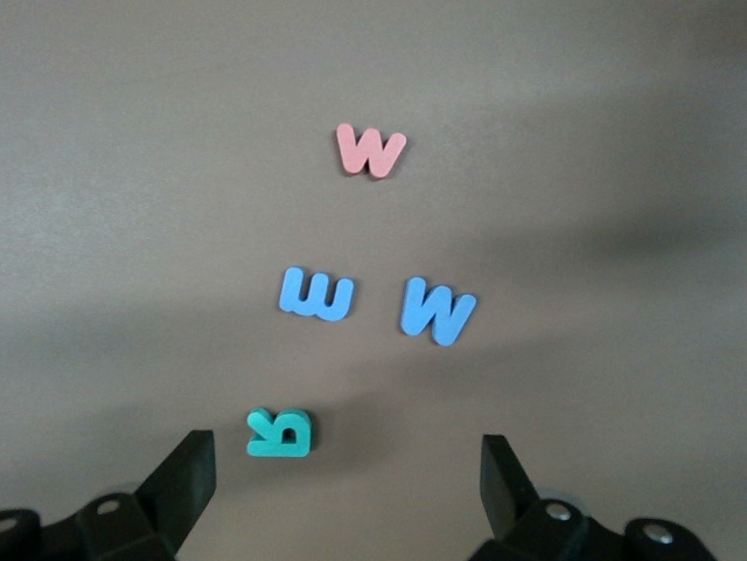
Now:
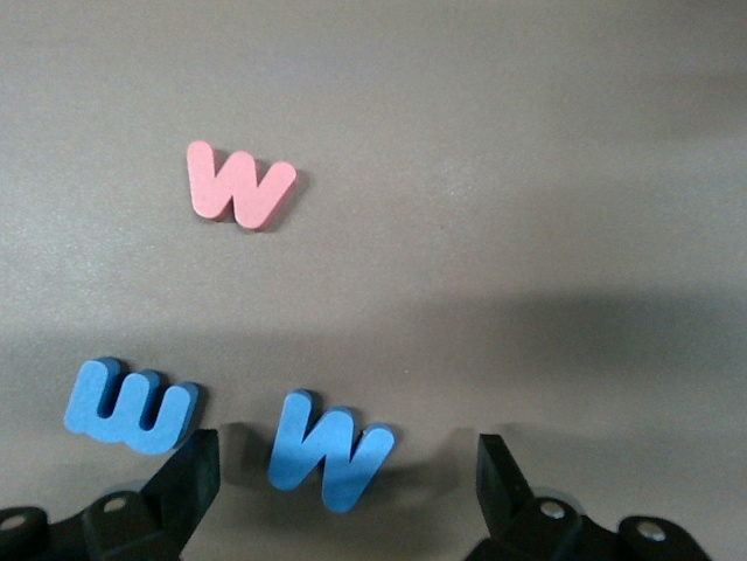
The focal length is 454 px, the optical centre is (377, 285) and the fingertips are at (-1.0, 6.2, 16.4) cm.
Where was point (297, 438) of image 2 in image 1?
[418, 304]
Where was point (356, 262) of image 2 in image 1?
[444, 194]
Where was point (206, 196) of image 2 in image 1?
[351, 159]
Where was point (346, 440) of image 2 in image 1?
[447, 303]
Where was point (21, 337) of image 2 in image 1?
[242, 257]
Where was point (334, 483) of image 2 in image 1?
[442, 328]
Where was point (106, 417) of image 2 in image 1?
[304, 301]
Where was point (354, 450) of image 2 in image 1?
[452, 309]
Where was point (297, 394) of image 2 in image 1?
[416, 278]
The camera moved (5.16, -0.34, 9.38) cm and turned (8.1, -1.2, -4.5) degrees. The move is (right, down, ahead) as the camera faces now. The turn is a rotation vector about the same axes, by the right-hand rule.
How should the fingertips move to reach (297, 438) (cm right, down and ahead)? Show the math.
Match in image 1: (418, 304)
Lens distortion: small
Corrected for the turn = (418, 304) rotated by (-8.1, 1.2, 4.5) degrees = (424, 373)
Shift in x = 424 - 297 = 127 px
Pixels from centre = 424 - 377 = 47 px
Depth = (focal length * move right - pixels from centre * move ahead) / shift = (454 * 5.16 - 47 * 9.38) / 127 = (2342.64 - 440.86) / 127 = 1901.78 / 127 = 15.0 cm
Right of the camera = (x - centre x) * depth / focal length = (297 - 377) * 15.0 / 454 = -2.6 cm
Down from the camera = (y - centre y) * depth / focal length = (438 - 285) * 15.0 / 454 = 5.1 cm
From the fingertips = (right, down, depth) - fingertips = (-2.6, 5.1, 15.0) - (-1.0, 6.2, 16.4) = (-1.6, -1.1, -1.4) cm
Between the fingers? maybe
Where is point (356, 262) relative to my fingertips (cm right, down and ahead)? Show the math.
Match in image 1: (444, 194)
Lens distortion: small
Corrected for the turn = (444, 194) rotated by (-8.1, 1.2, 4.5) degrees = (457, 265)
Shift in x = 457 - 356 = 101 px
Pixels from centre = 457 - 377 = 80 px
Depth = (focal length * move right - pixels from centre * move ahead) / shift = (454 * 5.16 - 80 * 9.38) / 101 = (2342.64 - 750.4) / 101 = 1592.24 / 101 = 15.8 cm
Right of the camera = (x - centre x) * depth / focal length = (356 - 377) * 15.8 / 454 = -0.7 cm
Down from the camera = (y - centre y) * depth / focal length = (262 - 285) * 15.8 / 454 = -0.8 cm
From the fingertips = (right, down, depth) - fingertips = (-0.7, -0.8, 15.8) - (-1.0, 6.2, 16.4) = (0.3, -7.0, -0.6) cm
Between the fingers? no
